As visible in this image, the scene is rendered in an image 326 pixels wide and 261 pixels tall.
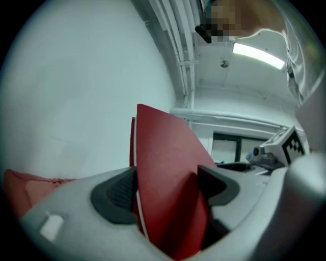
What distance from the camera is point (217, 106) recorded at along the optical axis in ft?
6.012

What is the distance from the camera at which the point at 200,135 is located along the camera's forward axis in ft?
6.512

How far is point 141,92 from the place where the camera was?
2.809 feet

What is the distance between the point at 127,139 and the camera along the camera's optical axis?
0.753 m

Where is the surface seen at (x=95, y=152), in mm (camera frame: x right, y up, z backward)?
(-529, -174, -453)

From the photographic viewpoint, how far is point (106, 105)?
504mm

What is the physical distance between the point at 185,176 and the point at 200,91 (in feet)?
8.441

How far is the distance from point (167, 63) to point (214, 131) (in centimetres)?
204.9

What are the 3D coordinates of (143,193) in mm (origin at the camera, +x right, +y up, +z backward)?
(-19, -56, -54)

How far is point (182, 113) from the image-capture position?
178.6cm

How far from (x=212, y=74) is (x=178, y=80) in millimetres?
1037

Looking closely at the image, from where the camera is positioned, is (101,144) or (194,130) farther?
(194,130)

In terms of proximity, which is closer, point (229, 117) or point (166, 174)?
point (166, 174)

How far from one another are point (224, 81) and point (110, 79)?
9.106 ft

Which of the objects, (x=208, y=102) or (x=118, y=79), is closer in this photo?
(x=118, y=79)

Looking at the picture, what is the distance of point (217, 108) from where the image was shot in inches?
71.42

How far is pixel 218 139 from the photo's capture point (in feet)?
6.400
